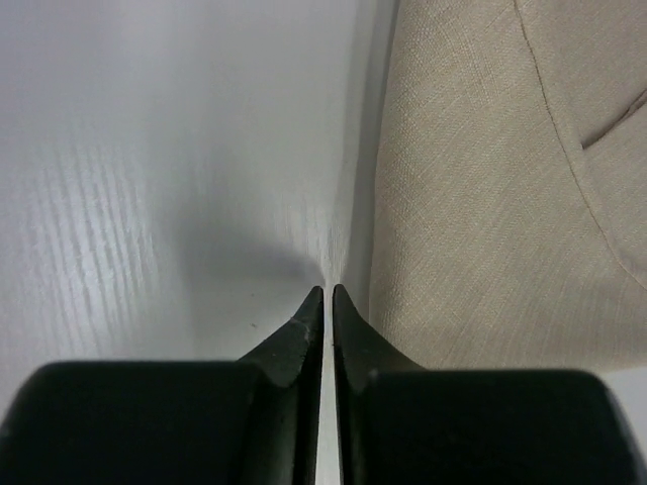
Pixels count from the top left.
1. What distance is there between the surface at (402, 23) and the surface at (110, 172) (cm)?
11.7 cm
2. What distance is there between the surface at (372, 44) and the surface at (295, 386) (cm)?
13.1 cm
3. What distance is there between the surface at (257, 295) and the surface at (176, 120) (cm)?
6.8 cm
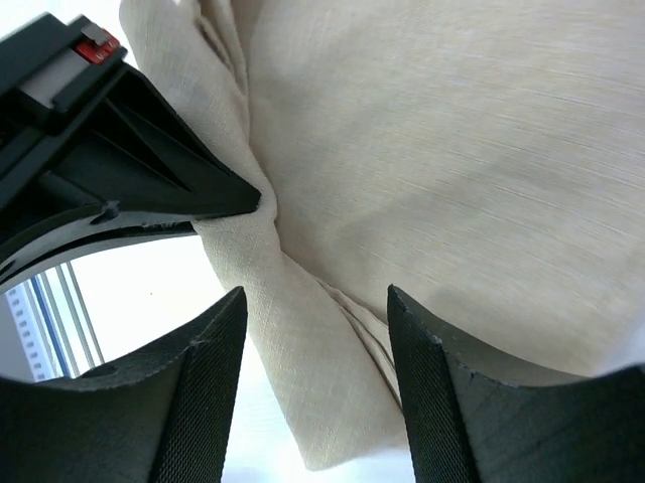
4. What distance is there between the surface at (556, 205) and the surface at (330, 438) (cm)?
14.3 cm
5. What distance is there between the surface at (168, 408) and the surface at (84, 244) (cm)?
10.1 cm
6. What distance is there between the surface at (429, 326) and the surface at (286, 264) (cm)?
10.2 cm
